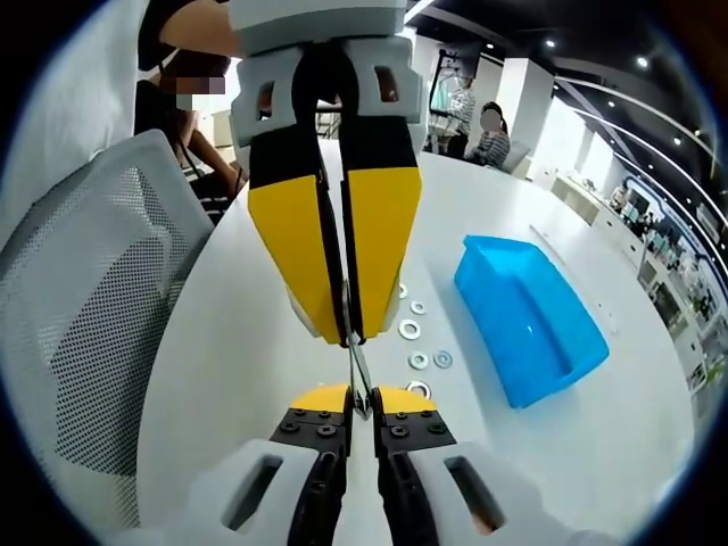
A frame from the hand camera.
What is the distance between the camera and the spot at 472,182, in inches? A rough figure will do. About 22 inches
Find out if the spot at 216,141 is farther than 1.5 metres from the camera Yes
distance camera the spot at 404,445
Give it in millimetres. About 60 millimetres
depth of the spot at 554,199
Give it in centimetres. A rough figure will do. About 73 centimetres
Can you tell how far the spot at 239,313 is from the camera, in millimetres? About 176 millimetres
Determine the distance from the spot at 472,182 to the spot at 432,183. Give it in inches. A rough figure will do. About 7 inches
